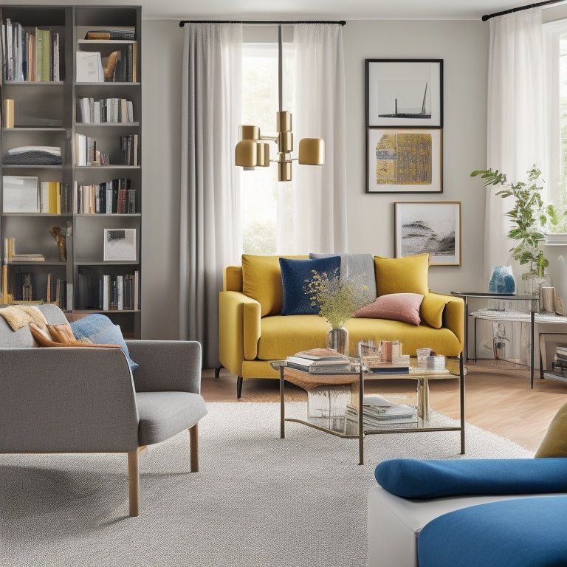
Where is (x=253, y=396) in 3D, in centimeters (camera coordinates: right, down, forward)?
(-21, 78, 477)

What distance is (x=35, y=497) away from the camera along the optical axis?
8.78 ft

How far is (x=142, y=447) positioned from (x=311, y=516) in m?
0.67

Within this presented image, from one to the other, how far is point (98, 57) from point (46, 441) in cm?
384

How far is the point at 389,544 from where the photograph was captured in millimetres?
1466

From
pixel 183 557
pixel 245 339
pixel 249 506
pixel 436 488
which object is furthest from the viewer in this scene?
pixel 245 339

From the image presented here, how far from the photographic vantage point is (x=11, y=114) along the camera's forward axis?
18.0 feet

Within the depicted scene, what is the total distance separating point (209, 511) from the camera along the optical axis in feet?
8.33

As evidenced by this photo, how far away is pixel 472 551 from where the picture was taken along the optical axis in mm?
1226

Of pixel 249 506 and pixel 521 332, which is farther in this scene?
pixel 521 332

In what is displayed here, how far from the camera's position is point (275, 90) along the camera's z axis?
6.09 m

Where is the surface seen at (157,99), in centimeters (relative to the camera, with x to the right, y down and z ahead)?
(-108, -158, 595)

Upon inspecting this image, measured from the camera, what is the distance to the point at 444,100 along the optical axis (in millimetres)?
6090

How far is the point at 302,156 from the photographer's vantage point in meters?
4.49

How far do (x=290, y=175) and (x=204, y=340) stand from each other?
1795 millimetres

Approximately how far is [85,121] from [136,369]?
10.2ft

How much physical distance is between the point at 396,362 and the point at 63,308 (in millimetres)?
3159

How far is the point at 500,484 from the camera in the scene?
1.49 m

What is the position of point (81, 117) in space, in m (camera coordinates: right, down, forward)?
(-1.60, -1.32, 5.53)

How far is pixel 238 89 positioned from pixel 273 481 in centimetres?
387

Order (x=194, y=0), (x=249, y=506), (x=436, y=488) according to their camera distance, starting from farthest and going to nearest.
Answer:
1. (x=194, y=0)
2. (x=249, y=506)
3. (x=436, y=488)

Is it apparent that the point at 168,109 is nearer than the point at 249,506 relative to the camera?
No

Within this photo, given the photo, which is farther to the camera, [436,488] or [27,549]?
[27,549]
